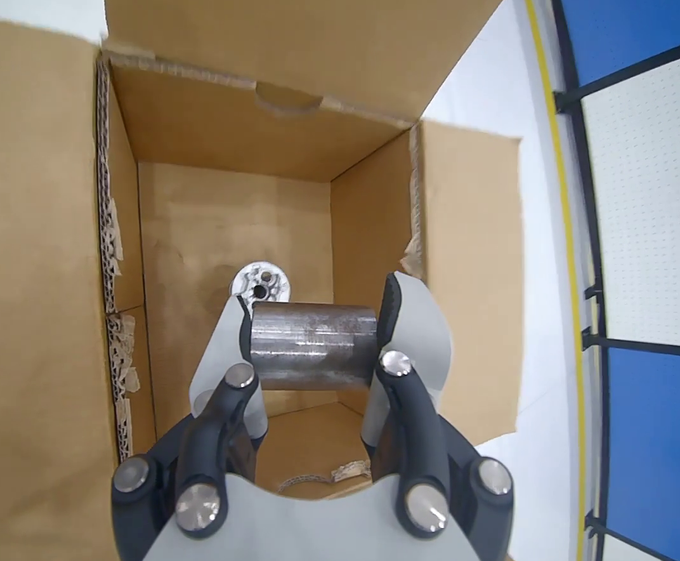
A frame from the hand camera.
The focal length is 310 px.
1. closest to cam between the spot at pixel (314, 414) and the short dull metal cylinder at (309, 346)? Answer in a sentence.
The short dull metal cylinder at (309, 346) is in front.
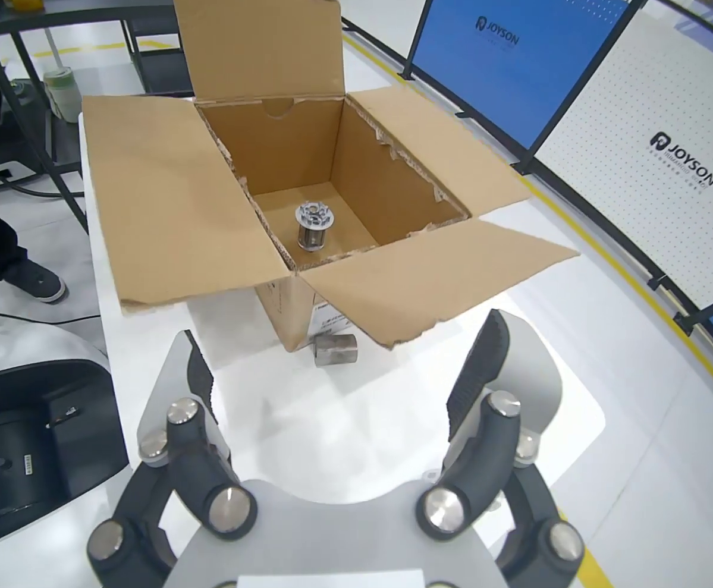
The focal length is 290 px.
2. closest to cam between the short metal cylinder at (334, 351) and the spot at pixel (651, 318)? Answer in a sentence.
The short metal cylinder at (334, 351) is in front.
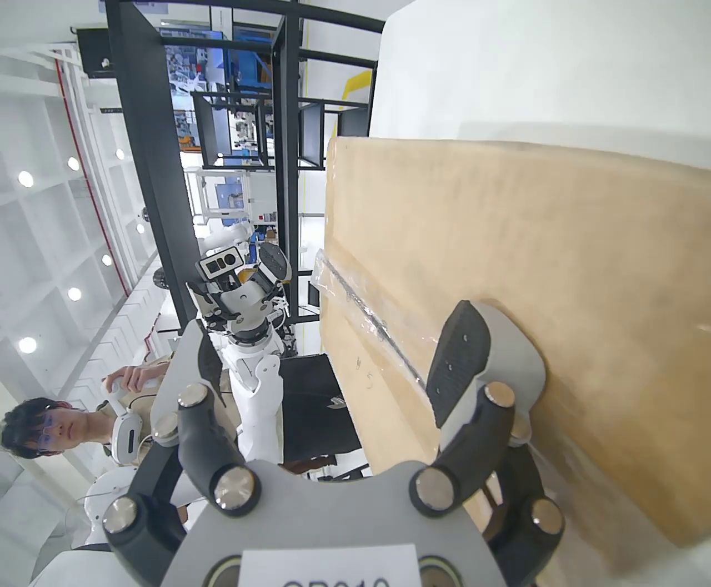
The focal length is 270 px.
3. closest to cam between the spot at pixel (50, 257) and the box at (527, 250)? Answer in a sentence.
The box at (527, 250) is in front.
